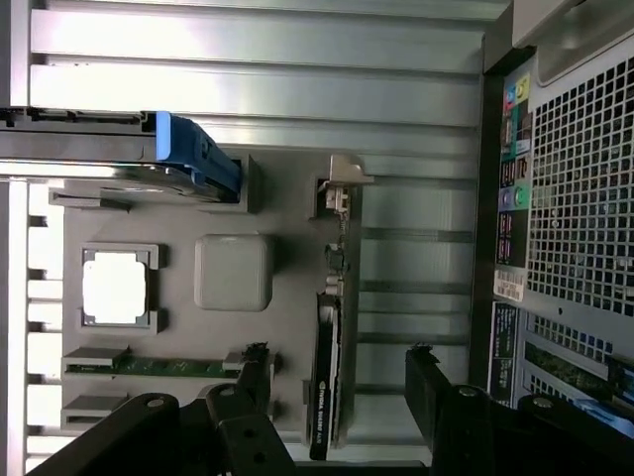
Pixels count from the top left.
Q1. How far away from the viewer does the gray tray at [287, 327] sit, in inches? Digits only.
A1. 11.4

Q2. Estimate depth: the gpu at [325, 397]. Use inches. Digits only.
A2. 8.5

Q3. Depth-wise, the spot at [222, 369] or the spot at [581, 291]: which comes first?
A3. spot at [581, 291]

